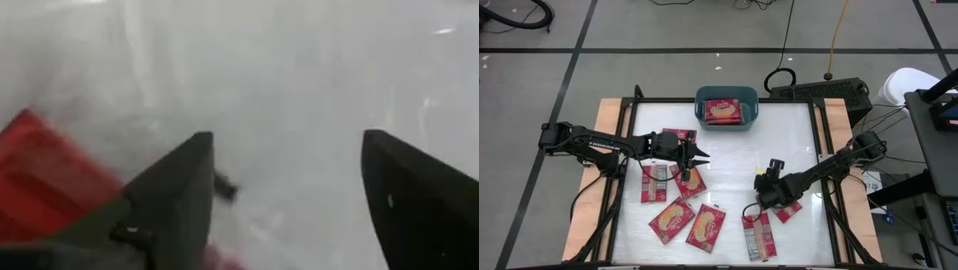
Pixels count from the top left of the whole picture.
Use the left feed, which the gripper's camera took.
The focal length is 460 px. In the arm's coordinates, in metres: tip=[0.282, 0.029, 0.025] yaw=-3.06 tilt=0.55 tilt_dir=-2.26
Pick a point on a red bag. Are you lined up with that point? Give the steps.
Red bag: at (17, 184)
Spot straight below the gripper: (230, 132)
Error right in the image ≈ -0.058 m
Error up in the image ≈ -0.010 m
Image right, in the arm's axes = (cos(yaw), sin(yaw)) = (cos(-3.06), sin(-3.06)) = (-0.997, -0.082)
Image up, in the arm's axes = (-sin(yaw), cos(yaw)) = (0.082, -0.997)
Move = error right * image right + error up * image up = -0.058 * (-0.997, -0.082) + (-0.010) * (0.082, -0.997) = (0.057, 0.015) m
Goal = tip + move = (0.282, 0.029) + (0.057, 0.015) = (0.339, 0.044) m
Distance to move = sqrt(0.057^2 + 0.015^2) = 0.059 m
Lined up (within 0.02 m)? 0.059 >= 0.02, so no
